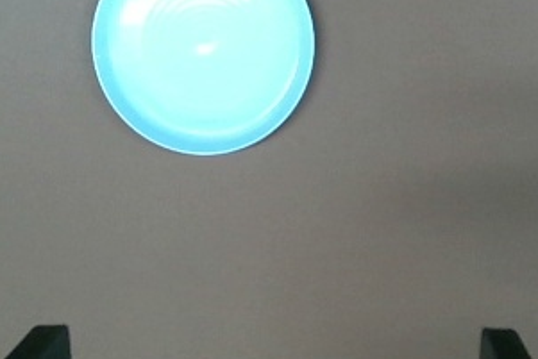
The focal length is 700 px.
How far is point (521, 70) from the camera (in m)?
0.587
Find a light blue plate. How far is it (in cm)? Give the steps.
Location: (202, 22)
Edges: (92, 42), (313, 42)
Apparent size = 313 − 92 = 221 px
Real size ≈ 18.7 cm
Depth = focal length × real size ÷ apparent size = 700 × 18.7 ÷ 221 = 59.2 cm
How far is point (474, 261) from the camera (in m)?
0.606
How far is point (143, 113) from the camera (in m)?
0.593
